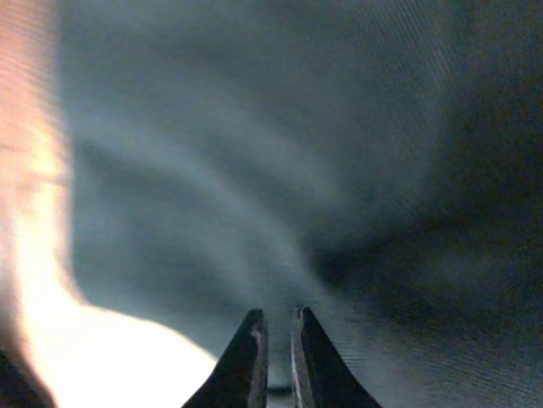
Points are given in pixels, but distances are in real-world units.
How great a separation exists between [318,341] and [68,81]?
0.746ft

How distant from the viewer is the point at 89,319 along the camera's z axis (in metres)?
0.249

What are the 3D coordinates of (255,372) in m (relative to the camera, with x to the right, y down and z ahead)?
(-0.003, 0.034, 0.074)

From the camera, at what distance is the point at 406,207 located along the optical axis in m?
0.120

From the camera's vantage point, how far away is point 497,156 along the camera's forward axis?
0.105 meters

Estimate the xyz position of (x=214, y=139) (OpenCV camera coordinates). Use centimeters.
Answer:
(-2.5, -2.8, 16.3)

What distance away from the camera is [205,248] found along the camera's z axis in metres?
0.173

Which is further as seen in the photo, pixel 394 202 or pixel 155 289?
pixel 155 289

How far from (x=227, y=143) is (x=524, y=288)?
118 millimetres

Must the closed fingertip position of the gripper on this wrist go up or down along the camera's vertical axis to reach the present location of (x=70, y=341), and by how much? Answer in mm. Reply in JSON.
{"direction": "down", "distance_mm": 66}

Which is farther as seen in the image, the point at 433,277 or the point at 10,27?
the point at 10,27

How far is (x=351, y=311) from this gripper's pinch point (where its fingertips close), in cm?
4.3

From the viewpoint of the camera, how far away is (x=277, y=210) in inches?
5.78

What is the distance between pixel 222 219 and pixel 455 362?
0.104 m

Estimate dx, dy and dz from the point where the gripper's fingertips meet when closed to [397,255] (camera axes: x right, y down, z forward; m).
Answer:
(0.041, -0.017, 0.027)

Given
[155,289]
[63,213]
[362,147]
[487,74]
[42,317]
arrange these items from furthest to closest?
[42,317]
[63,213]
[155,289]
[362,147]
[487,74]

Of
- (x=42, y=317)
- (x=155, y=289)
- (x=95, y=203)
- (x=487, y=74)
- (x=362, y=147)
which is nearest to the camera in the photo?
(x=487, y=74)

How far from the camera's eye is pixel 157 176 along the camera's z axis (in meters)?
0.188

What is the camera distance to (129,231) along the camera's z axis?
0.208 metres

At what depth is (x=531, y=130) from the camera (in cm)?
10.0

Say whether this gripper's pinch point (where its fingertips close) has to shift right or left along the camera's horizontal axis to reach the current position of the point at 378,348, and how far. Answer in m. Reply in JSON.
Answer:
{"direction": "right", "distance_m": 0.035}

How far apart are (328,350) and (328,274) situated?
62mm

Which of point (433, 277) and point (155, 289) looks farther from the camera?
point (155, 289)

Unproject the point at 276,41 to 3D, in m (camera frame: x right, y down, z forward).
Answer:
(0.002, -0.063, 0.142)

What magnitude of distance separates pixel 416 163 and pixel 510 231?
0.033 metres

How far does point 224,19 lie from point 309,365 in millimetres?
140

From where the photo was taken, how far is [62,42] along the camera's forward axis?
0.736 ft
